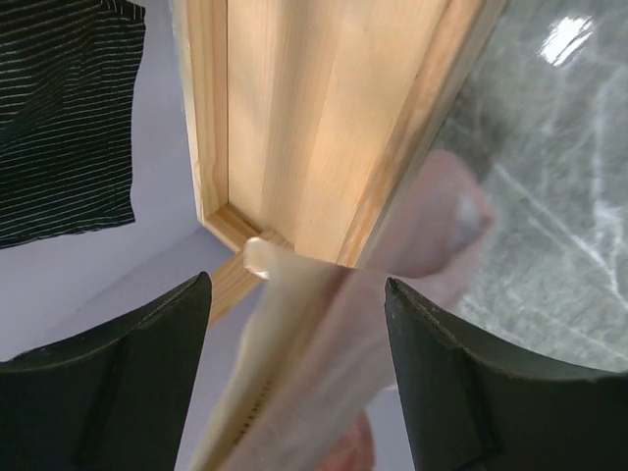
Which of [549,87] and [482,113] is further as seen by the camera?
[482,113]

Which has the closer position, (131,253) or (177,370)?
(177,370)

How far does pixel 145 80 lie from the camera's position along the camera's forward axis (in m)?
0.445

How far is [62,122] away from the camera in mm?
289

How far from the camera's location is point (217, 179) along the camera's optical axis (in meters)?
0.502

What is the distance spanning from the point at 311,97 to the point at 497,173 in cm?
17.0

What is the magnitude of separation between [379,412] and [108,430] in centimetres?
53.3

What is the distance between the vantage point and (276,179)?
450 mm

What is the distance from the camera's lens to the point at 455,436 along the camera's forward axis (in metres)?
0.077

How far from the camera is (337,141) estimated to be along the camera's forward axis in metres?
0.356

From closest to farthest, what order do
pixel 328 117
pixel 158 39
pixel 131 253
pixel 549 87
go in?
pixel 549 87, pixel 328 117, pixel 158 39, pixel 131 253

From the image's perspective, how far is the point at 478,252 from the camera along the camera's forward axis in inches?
12.85

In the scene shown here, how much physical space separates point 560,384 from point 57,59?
1.133ft

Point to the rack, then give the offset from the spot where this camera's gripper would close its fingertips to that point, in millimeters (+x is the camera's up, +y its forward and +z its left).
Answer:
(294, 118), offset (134, 223, 11)

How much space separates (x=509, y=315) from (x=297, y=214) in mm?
250

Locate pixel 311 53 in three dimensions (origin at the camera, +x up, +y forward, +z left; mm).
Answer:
(152, 315, 1)

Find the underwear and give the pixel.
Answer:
[432, 226]

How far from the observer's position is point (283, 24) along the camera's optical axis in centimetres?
31.6

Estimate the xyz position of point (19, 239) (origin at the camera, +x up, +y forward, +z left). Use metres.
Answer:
(-0.001, 0.285, 0.220)
